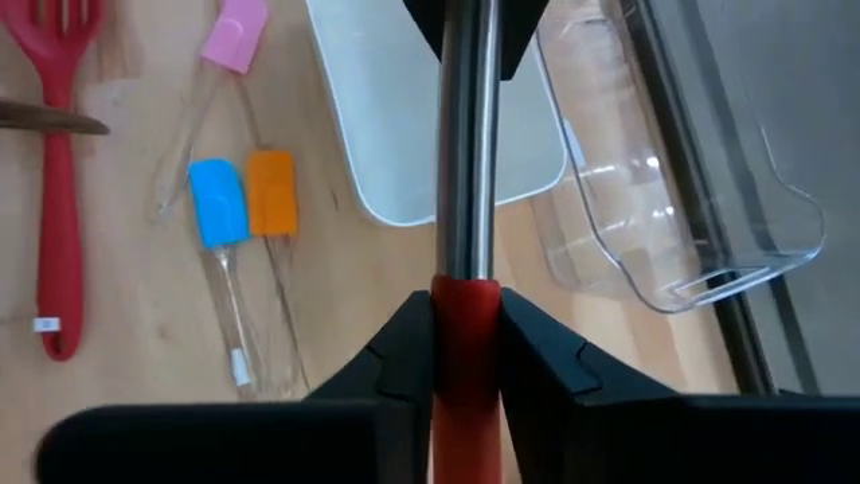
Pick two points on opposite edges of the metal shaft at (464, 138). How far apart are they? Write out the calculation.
Real size ≈ 1.2 cm
Edge pixels: (440, 138), (495, 140)
Size in pixels = √((495 − 440)² + (140 − 138)²) = 55 px
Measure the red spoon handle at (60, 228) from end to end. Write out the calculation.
Real size ≈ 14.0 cm
Edge pixels: (60, 133), (60, 359)
Size in pixels = 359 − 133 = 226 px
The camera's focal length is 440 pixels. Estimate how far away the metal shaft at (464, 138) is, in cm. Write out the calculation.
Depth = focal length × real size / size in pixels = 440 × 1.2 / 55 = 9.6 cm
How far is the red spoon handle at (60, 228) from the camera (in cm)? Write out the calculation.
Depth = focal length × real size / size in pixels = 440 × 14.0 / 226 = 27.3 cm
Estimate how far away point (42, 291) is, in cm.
26.2
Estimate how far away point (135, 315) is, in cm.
28.6
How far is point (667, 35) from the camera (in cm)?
39.9
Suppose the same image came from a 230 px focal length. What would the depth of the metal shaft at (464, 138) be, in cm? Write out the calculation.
Depth = focal length × real size / size in pixels = 230 × 1.2 / 55 = 5.0 cm
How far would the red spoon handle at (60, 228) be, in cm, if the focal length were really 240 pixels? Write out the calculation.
Depth = focal length × real size / size in pixels = 240 × 14.0 / 226 = 14.9 cm
